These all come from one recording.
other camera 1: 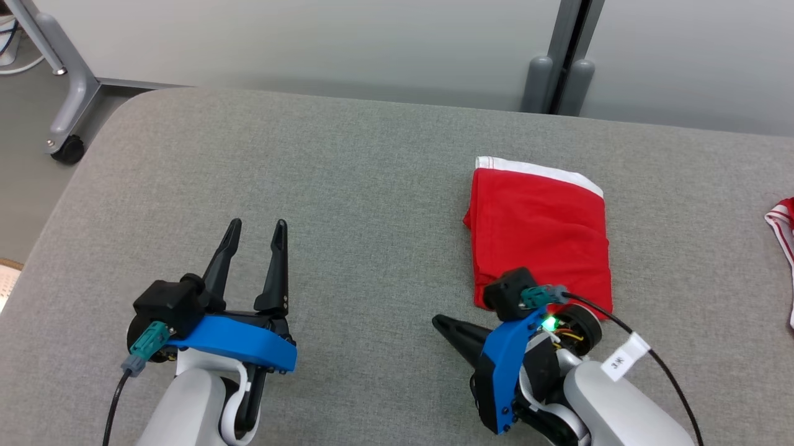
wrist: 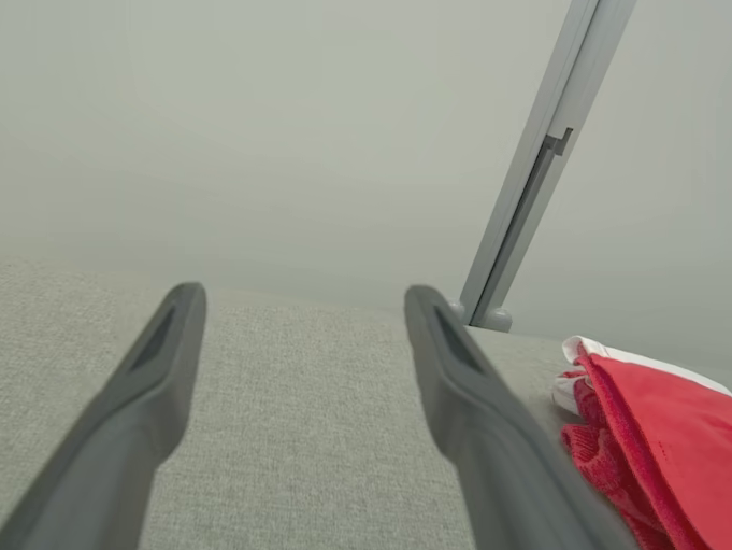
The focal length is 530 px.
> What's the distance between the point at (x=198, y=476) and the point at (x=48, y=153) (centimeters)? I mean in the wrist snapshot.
Estimated: 57.0cm.
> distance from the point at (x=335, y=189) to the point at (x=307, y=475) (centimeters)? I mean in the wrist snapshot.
About 47.4cm apart.
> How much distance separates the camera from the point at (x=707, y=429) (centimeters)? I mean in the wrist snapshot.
Estimated at 29.1cm.
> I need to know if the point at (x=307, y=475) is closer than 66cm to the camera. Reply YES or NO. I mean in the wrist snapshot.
YES
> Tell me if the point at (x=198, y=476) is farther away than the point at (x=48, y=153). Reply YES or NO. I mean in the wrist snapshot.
NO
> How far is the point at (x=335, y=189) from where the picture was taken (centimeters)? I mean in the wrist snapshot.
Roughly 69.0cm.
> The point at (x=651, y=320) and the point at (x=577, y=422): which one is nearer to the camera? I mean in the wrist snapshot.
The point at (x=577, y=422) sits closer.
